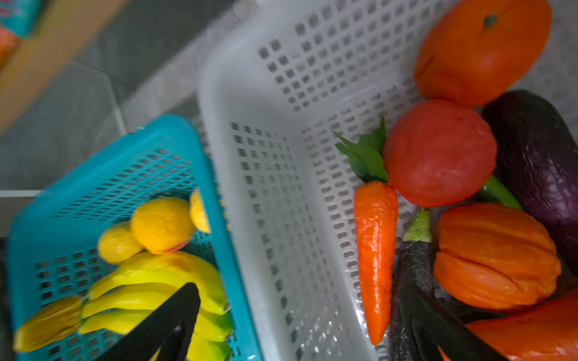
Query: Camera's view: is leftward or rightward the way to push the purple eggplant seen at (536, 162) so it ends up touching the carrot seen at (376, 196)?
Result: Leftward.
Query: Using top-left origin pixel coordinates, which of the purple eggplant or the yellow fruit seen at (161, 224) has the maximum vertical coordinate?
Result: The yellow fruit.
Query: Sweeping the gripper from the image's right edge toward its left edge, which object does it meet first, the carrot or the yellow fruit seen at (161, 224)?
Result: The carrot.
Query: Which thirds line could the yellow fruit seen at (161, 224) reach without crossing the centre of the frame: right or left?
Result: Left.
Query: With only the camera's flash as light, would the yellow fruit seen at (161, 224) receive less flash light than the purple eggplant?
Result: Yes.
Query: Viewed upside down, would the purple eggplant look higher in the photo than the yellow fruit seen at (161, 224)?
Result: No.
